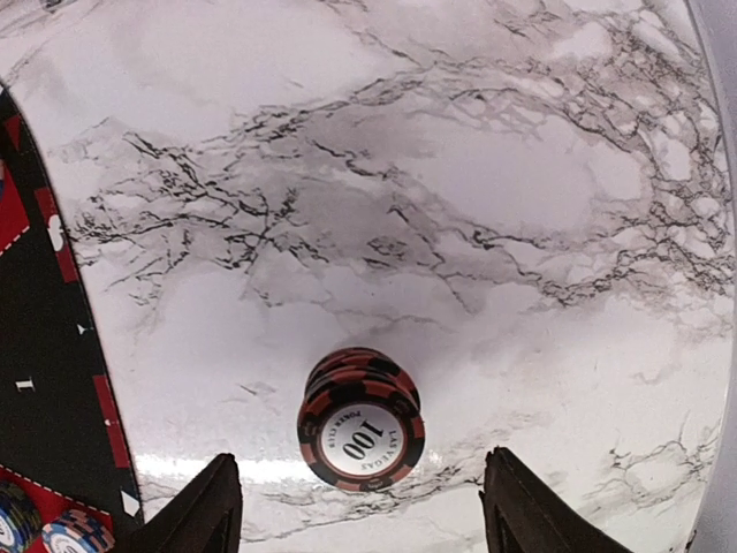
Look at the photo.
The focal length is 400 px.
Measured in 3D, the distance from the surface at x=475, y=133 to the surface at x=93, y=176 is 157 millimeters.
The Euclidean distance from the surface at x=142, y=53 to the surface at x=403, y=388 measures 171 millimeters.
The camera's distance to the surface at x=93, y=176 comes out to 138 millimeters.
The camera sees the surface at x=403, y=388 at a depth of 124 millimeters.
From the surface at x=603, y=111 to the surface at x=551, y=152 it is 39 millimeters.
